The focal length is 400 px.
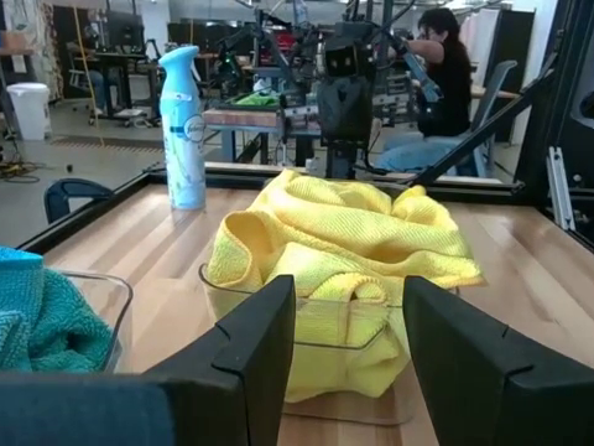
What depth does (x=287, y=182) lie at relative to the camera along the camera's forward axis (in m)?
0.304

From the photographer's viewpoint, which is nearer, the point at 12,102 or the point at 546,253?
the point at 546,253

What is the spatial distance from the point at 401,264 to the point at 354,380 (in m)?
0.082

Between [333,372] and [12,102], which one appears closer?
[333,372]

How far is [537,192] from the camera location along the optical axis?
70.5 cm

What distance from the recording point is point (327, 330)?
0.233m

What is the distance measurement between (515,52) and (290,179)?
13.042 ft

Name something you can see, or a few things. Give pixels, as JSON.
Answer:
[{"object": "person", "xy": [446, 62]}]

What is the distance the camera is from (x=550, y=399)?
0.158 ft

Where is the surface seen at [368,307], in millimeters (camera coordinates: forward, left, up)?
(223, -40, -48)

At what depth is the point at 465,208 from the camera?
27.29 inches

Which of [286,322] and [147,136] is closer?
[286,322]

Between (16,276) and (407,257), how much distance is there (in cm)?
21.8

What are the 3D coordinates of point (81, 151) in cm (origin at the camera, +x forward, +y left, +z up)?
(444.0, 232.6, 76.8)

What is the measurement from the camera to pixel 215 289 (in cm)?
23.5

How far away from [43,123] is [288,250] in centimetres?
533.6

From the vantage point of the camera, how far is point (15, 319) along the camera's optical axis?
17.0 cm

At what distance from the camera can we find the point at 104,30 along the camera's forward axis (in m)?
4.966
